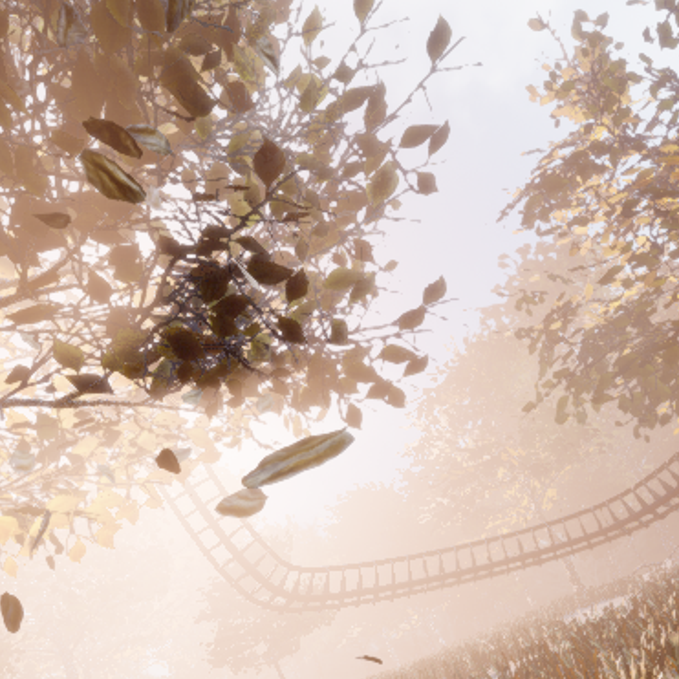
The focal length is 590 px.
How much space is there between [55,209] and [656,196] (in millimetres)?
15063

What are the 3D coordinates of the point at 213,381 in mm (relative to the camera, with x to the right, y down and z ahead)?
(-1457, 571, 7336)

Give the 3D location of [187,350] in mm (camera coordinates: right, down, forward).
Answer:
(-1589, 187, 6736)

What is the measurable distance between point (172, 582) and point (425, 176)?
56522 millimetres

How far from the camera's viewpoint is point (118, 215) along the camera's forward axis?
5.57m

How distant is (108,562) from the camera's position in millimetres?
40853

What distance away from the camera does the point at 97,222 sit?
18.2 ft

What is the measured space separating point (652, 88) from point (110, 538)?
54.5 ft

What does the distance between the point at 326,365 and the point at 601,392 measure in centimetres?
1089

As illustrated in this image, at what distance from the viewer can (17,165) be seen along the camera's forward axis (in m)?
4.82

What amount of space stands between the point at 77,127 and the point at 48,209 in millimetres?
720

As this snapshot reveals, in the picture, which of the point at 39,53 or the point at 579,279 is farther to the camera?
the point at 579,279

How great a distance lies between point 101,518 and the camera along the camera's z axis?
1016 cm

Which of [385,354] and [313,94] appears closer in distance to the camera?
[313,94]

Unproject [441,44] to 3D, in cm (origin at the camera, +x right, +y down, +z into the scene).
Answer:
(133, -351, 772)

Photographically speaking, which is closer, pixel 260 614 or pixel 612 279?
pixel 612 279

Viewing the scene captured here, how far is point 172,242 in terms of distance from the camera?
5613mm

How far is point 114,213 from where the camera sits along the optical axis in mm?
5575

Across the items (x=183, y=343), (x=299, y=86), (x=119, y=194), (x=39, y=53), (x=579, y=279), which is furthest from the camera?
(x=579, y=279)

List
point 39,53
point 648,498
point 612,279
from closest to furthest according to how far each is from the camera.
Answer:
point 39,53, point 612,279, point 648,498

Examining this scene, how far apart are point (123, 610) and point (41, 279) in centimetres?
5174

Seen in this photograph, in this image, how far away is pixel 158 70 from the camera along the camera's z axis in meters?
6.80

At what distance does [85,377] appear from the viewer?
720 cm
